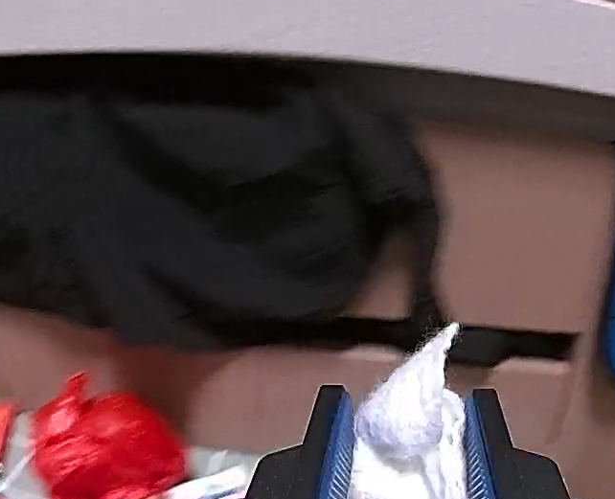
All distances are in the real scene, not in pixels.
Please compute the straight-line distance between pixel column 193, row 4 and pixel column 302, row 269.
17.2 cm
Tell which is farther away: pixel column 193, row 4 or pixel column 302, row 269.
Pixel column 302, row 269
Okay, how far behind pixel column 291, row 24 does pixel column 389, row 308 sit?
6.8 cm
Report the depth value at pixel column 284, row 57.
32.1 cm
